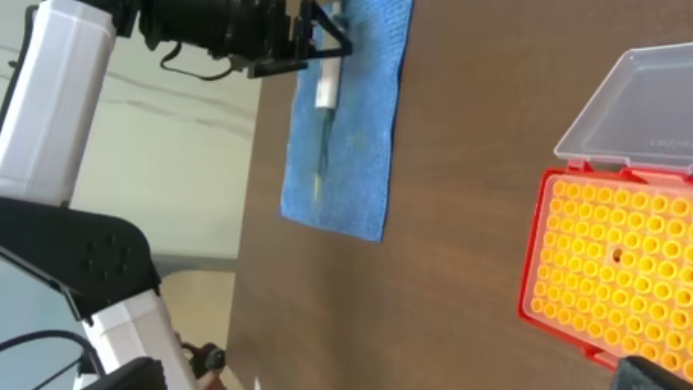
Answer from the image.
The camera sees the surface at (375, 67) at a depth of 566 millimeters.
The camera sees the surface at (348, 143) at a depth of 604 millimeters.
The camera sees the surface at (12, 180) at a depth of 410 millimeters.
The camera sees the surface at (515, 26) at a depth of 379 millimeters.
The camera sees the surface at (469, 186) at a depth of 404 millimeters.
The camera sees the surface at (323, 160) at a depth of 663 millimeters.
